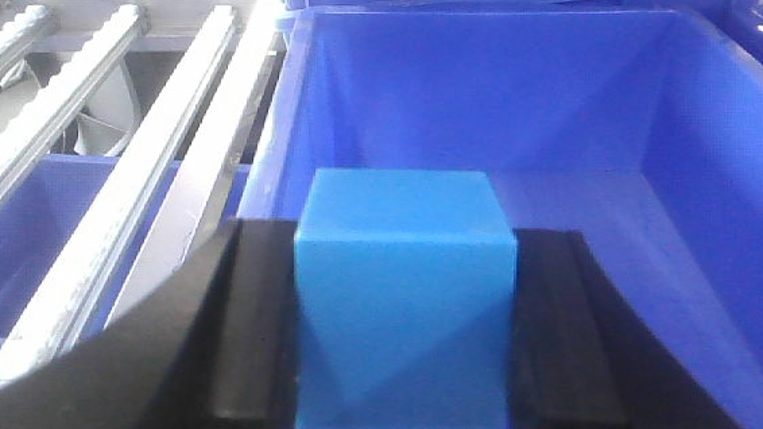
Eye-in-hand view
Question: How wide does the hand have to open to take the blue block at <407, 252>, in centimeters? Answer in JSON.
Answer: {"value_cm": 3.3}

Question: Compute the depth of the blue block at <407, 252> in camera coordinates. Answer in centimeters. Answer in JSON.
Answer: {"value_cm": 10.1}

